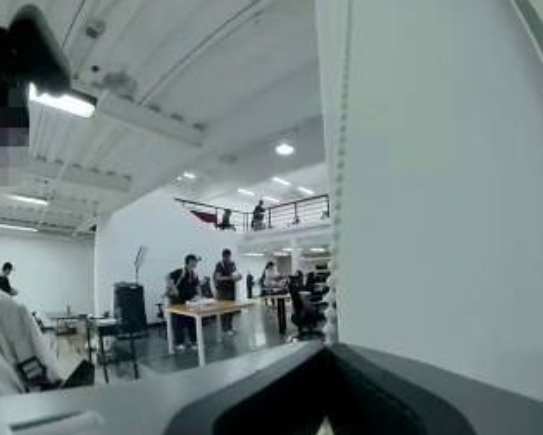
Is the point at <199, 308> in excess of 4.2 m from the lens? no
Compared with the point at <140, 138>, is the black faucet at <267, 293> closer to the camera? I can't tell, because I don't see any black faucet.
